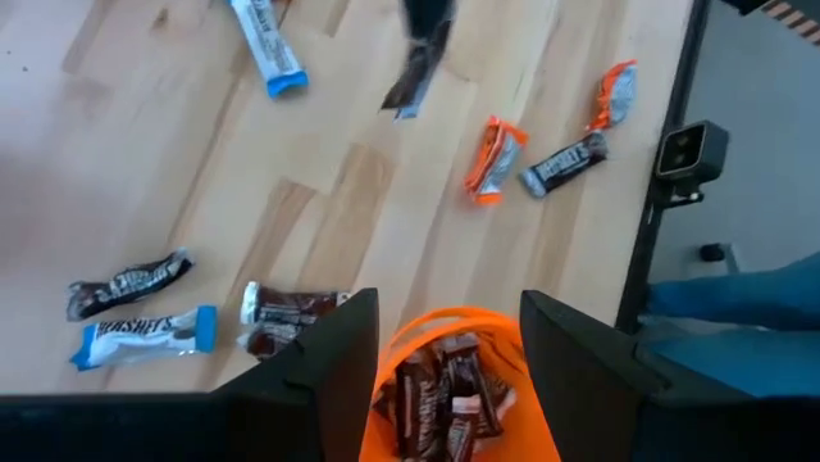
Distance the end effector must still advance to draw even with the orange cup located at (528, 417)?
14.0 centimetres along the approach axis.
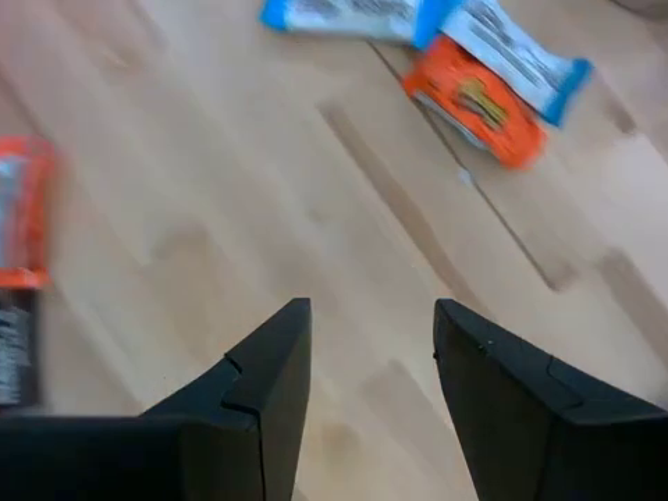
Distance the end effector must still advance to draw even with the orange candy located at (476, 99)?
14.0 centimetres along the approach axis.
